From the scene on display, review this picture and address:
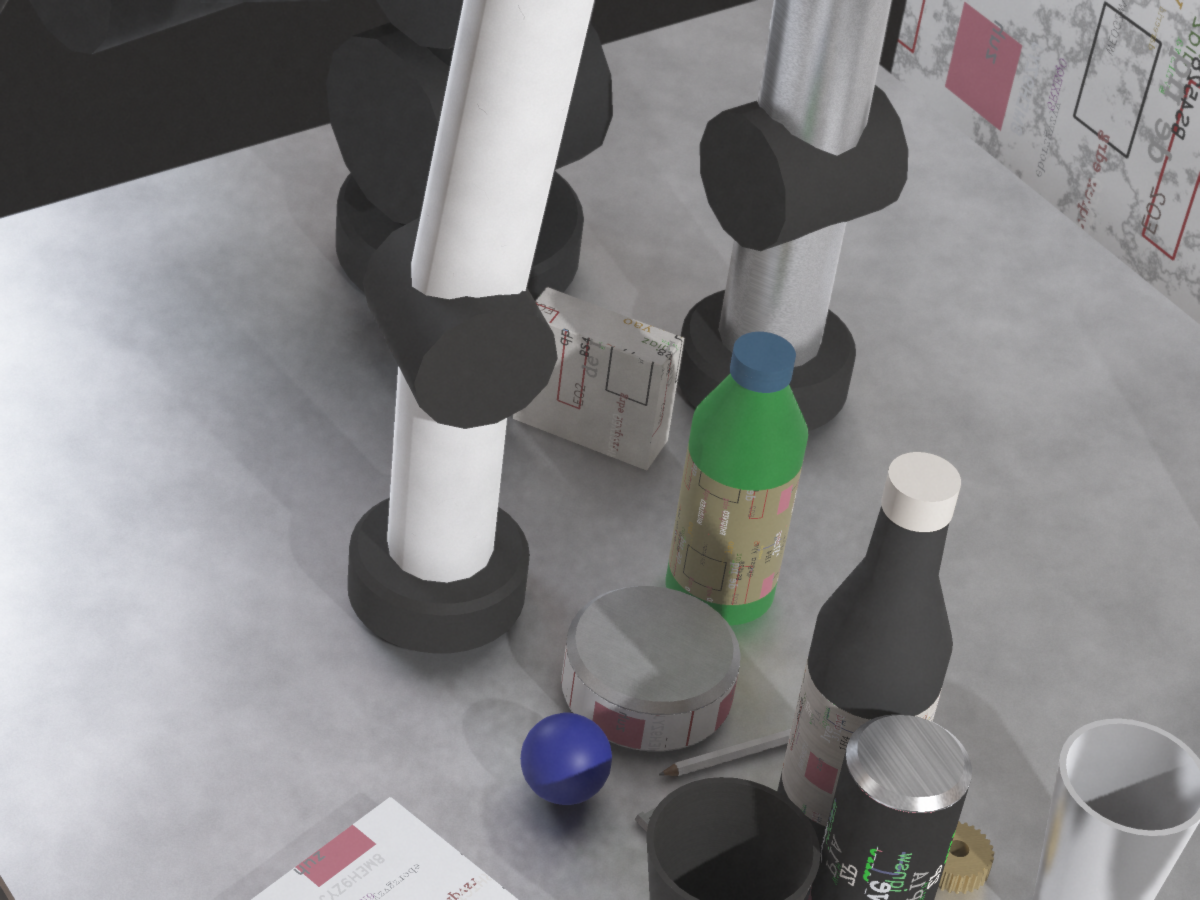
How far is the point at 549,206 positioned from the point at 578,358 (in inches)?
6.61

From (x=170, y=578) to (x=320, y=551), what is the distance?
78 mm

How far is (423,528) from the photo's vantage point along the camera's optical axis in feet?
3.958

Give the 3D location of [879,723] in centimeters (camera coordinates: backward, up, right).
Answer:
(-105.3, -11.5, 11.7)

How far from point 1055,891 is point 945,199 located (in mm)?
577

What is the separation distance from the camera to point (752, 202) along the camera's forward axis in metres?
1.297

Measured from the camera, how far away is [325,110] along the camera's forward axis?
304.4 cm

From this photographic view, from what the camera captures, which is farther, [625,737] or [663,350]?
[663,350]

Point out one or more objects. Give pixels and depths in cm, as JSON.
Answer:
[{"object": "ball", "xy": [566, 758], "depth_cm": 114.9}]

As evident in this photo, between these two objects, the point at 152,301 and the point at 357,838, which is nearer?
the point at 357,838

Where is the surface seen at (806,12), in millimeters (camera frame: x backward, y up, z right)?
(-1231, 215, 101)

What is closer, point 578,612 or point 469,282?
point 469,282

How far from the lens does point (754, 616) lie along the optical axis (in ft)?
4.194

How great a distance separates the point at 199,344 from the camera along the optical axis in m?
1.396

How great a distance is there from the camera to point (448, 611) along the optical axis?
47.94 inches

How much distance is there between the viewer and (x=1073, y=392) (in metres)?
1.444

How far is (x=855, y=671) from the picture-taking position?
1067 millimetres

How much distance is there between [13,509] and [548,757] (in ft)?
1.073
